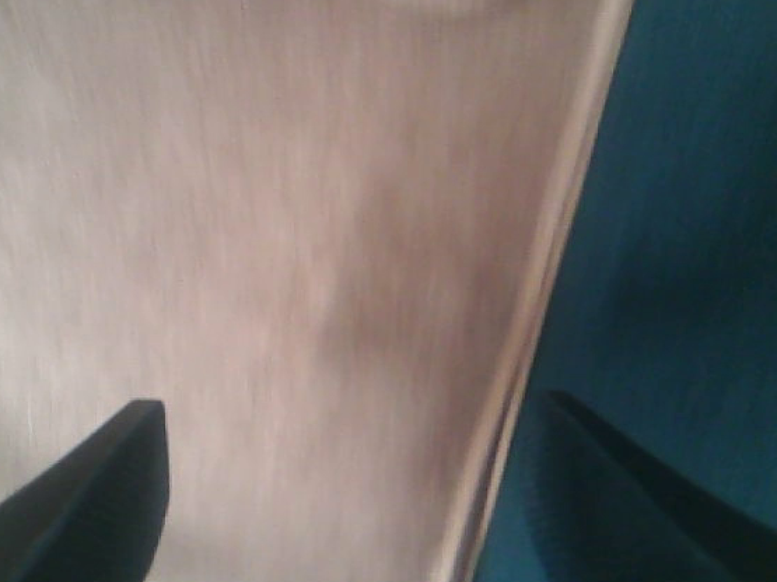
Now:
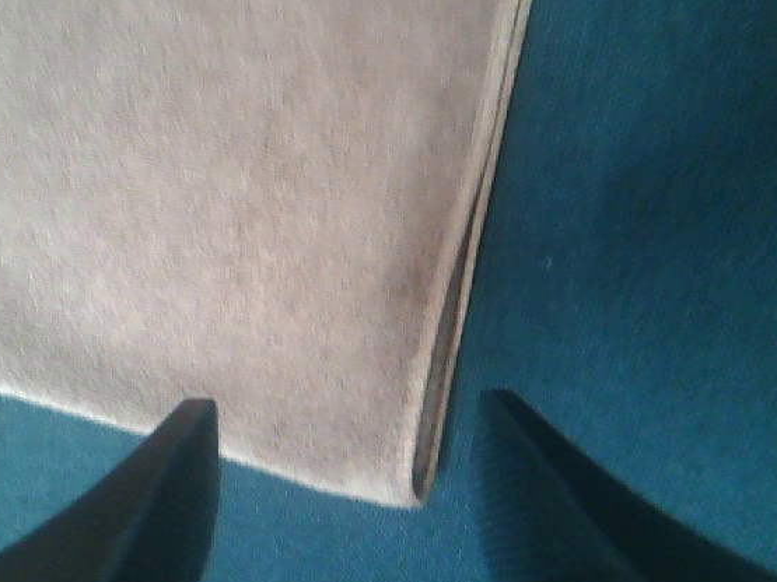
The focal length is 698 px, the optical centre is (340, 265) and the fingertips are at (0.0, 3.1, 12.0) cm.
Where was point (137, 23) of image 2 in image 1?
[168, 164]
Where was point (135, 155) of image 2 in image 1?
[151, 293]
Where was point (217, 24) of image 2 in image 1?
[250, 173]
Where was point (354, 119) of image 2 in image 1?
[386, 286]
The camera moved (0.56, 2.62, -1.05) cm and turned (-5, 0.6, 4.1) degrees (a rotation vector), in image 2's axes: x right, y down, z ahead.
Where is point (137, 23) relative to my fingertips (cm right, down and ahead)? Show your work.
Same point in image 1: (168, 164)
Lens distortion: small
With the camera's turn undone = (168, 164) rotated by (5, -0.6, -4.1) degrees = (148, 114)
Parallax in y = 114 − 23 = 91 px
Pixels from centre = 114 − 265 = -151 px
Depth = (focal length × move down − pixels from centre × move ahead) / parallax = (698 × 2.62 − (-151) × (-1.05)) / 91 = (1828.76 − 158.55) / 91 = 1670.21 / 91 = 18.4 cm
Right of the camera = (x − centre x) × depth / focal length = (137 − 340) × 18.4 / 698 = -5.4 cm
Down from the camera = (y − centre y) × depth / focal length = (23 − 265) × 18.4 / 698 = -6.4 cm
From the fingertips = (right, down, depth) − fingertips = (-5.4, -6.4, 18.4) − (0.0, 3.1, 12.0) = (-5.4, -9.5, 6.4) cm
Between the fingers? no
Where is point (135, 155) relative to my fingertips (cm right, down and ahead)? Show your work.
Same point in image 1: (151, 293)
Lens distortion: small
With the camera's turn undone = (151, 293) rotated by (5, -0.6, -4.1) degrees = (144, 246)
Parallax in y = 246 − 155 = 91 px
Pixels from centre = 246 − 265 = -19 px
Depth = (focal length × move down − pixels from centre × move ahead) / parallax = (698 × 2.62 − (-19) × (-1.05)) / 91 = (1828.76 − 19.95) / 91 = 1808.81 / 91 = 19.9 cm
Right of the camera = (x − centre x) × depth / focal length = (135 − 340) × 19.9 / 698 = -5.8 cm
Down from the camera = (y − centre y) × depth / focal length = (155 − 265) × 19.9 / 698 = -3.1 cm
From the fingertips = (right, down, depth) − fingertips = (-5.8, -3.1, 19.9) − (0.0, 3.1, 12.0) = (-5.8, -6.2, 7.9) cm
Between the fingers? no
